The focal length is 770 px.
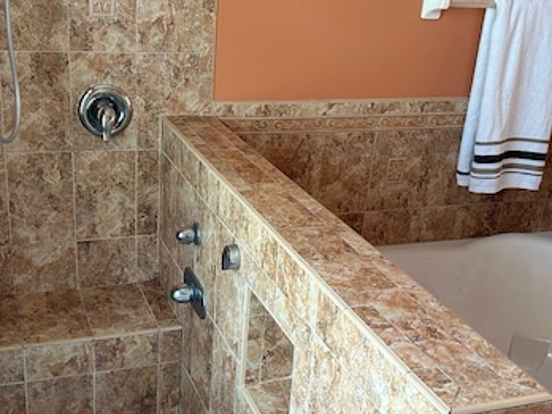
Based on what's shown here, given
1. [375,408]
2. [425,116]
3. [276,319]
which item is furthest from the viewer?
[425,116]

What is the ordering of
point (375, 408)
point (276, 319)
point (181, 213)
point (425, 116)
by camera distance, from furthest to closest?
point (425, 116), point (181, 213), point (276, 319), point (375, 408)

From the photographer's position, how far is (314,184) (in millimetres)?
2489

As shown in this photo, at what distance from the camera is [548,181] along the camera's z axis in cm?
285

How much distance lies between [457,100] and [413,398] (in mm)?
1692

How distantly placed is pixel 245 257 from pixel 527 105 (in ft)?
4.37

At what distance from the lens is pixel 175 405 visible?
2285 millimetres

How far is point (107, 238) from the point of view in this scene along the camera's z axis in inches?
92.6

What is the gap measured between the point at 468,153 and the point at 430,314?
142 centimetres

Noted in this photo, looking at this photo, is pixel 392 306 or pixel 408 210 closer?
pixel 392 306

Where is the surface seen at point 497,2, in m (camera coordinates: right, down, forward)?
(0.67, -0.62, 2.45)

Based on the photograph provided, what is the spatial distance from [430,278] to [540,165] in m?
0.52

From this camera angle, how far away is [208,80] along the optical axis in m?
2.28

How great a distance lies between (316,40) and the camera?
2359mm

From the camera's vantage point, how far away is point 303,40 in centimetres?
234

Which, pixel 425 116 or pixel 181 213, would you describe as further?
pixel 425 116

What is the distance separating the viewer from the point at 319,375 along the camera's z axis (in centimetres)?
136

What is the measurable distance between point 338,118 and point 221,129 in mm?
431

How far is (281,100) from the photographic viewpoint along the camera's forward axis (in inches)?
93.4

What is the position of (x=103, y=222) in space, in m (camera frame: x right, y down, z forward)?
(-0.52, 0.05, 2.33)

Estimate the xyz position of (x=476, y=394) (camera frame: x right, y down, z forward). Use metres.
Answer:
(0.27, 0.26, 1.07)

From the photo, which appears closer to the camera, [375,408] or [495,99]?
[375,408]

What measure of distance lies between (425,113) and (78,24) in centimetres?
114
